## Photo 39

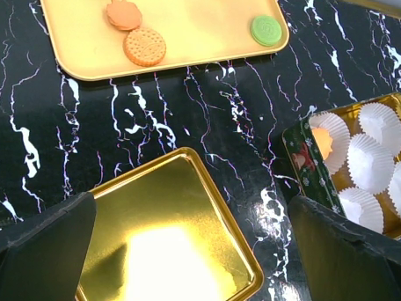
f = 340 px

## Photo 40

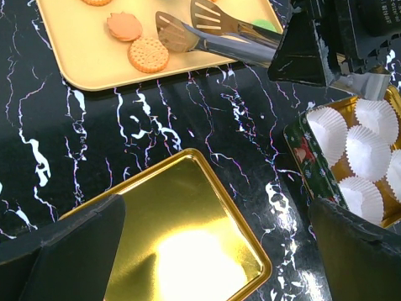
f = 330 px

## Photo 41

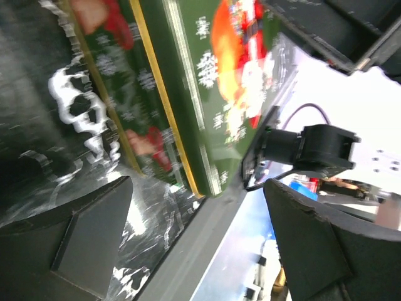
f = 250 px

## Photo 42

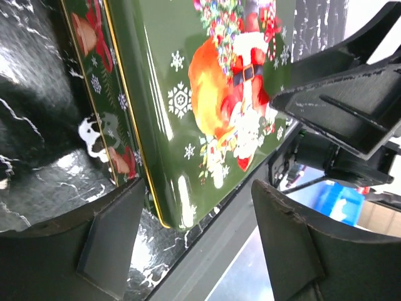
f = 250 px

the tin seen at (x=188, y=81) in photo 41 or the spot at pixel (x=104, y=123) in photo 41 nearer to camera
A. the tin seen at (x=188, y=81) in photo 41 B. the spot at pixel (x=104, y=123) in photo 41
A
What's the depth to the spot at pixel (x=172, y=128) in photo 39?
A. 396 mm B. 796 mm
A
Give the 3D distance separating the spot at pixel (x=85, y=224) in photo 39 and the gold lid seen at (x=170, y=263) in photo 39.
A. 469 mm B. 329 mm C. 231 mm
C
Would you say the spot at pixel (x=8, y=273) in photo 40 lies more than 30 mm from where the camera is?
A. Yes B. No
A
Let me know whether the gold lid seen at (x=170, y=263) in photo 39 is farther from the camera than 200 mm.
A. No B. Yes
B
